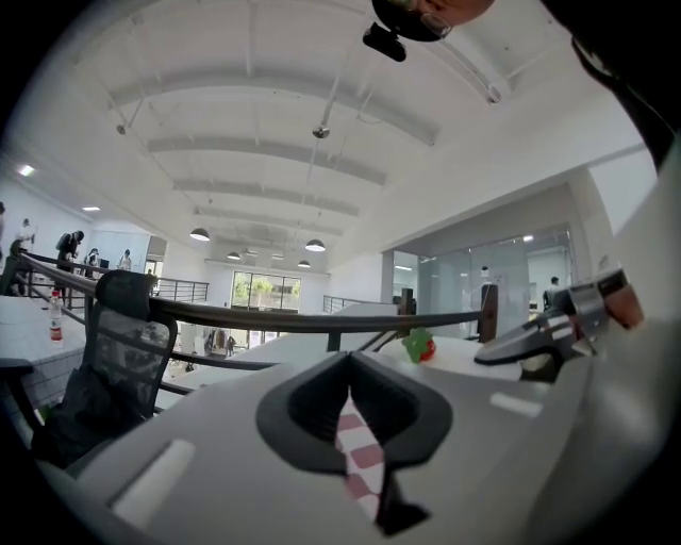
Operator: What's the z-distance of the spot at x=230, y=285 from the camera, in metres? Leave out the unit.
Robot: 5.06
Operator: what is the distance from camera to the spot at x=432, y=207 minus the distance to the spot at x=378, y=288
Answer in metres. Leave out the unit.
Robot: -1.58
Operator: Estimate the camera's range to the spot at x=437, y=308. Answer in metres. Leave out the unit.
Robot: 4.01
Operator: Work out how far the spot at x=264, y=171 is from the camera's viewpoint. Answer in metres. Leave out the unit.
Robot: 3.00
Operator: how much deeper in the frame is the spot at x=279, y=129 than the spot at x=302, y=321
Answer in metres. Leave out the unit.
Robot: 1.43
